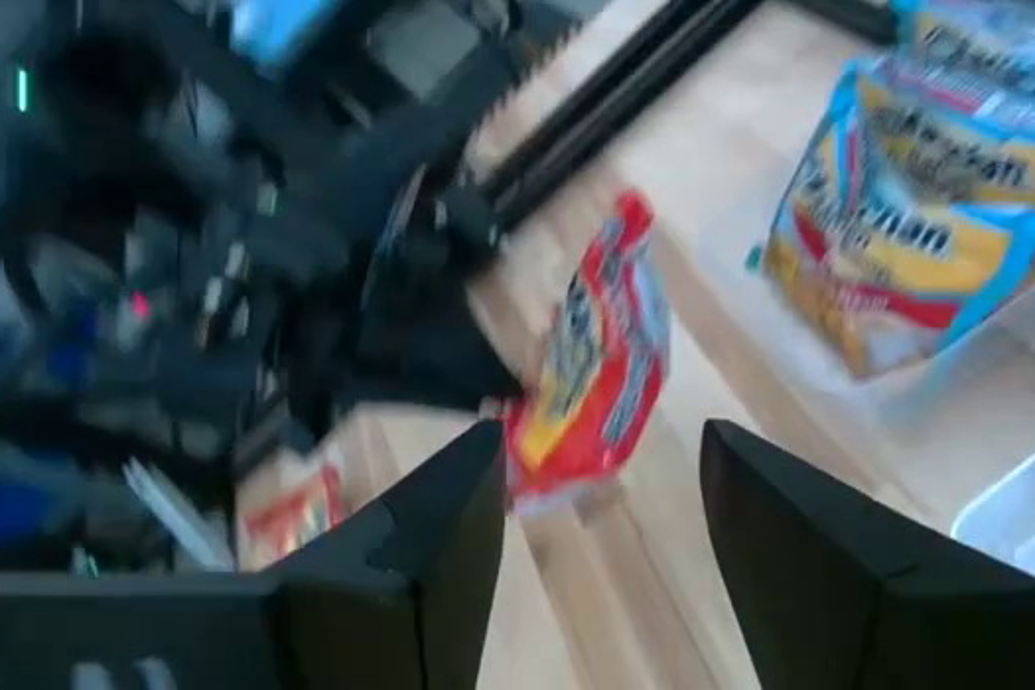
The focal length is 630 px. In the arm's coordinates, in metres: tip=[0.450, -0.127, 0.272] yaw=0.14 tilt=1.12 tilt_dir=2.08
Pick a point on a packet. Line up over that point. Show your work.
Packet: at (988, 146)
Going straight down, the gripper lands at: (919, 666)
Offset right in the picture ≈ 0.105 m
Offset up in the picture ≈ 0.180 m
Picture right, in the arm's axes = (cos(yaw), sin(yaw)) = (cos(0.14), sin(0.14)) = (0.990, 0.140)
Picture up, in the arm's axes = (-sin(yaw), cos(yaw)) = (-0.140, 0.990)
Move = offset right × picture right + offset up × picture up = 0.105 × (0.990, 0.140) + 0.180 × (-0.140, 0.990) = (0.079, 0.193) m
Target = tip + move = (0.450, -0.127) + (0.079, 0.193) = (0.529, 0.066) m
Length of the move = √(0.079² + 0.193²) = 0.209 m
Lined up before moving (within 0.02 m)? 0.209 ≥ 0.02, so no
